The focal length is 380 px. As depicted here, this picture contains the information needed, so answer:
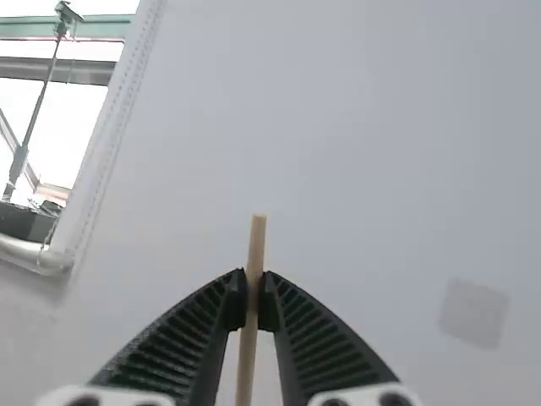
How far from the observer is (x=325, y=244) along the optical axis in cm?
42.9

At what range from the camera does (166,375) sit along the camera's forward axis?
80mm

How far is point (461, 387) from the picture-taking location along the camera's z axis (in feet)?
1.185

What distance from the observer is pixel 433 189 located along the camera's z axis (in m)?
0.404

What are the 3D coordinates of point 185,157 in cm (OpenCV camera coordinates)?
(-12.6, -6.2, 51.6)

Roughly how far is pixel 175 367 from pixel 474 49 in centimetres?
46.1

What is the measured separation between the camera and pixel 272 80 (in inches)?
19.59

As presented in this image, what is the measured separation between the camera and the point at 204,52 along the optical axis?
54.2 cm

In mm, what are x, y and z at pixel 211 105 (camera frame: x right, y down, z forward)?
(-91, -134, 521)

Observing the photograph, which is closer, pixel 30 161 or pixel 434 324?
pixel 434 324

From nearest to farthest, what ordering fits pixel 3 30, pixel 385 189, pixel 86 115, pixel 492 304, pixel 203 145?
1. pixel 492 304
2. pixel 385 189
3. pixel 203 145
4. pixel 86 115
5. pixel 3 30

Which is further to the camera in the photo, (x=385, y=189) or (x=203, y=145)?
(x=203, y=145)

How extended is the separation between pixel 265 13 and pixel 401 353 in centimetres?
45.5

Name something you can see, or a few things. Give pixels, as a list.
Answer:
- window (51, 127)

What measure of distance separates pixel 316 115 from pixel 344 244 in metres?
0.161

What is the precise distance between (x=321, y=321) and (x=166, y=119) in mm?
497

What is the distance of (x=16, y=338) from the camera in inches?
21.49

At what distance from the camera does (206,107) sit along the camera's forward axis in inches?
20.58
